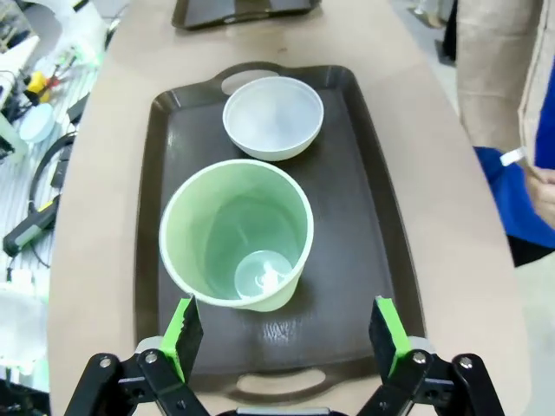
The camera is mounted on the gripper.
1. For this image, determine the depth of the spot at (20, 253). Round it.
approx. 0.51 m
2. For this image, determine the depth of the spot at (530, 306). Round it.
approx. 1.04 m
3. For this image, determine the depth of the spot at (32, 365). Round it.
approx. 0.40 m
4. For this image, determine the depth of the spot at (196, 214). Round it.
approx. 0.21 m
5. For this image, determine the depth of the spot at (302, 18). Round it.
approx. 0.50 m
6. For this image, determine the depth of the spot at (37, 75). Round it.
approx. 0.64 m
